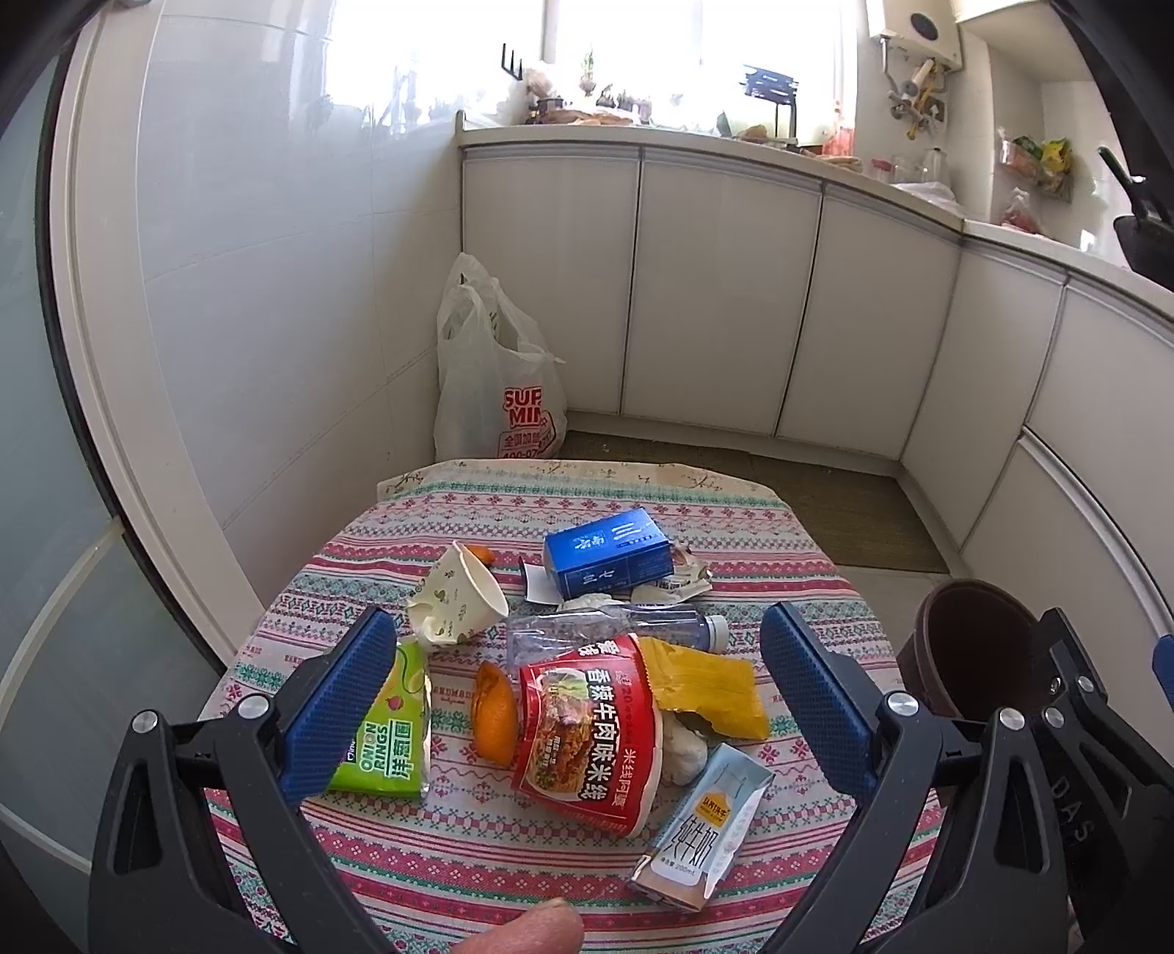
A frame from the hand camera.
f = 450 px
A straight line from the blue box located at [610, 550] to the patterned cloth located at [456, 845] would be 27.9 cm long.
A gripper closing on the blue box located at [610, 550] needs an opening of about 6.9 cm.
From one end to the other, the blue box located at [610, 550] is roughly 11.4 cm.
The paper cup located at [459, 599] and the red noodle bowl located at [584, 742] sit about 15.1 cm from each other.
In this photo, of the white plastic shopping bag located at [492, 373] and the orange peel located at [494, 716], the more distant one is the white plastic shopping bag.
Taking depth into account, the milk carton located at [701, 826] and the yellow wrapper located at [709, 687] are 9.9 cm apart.
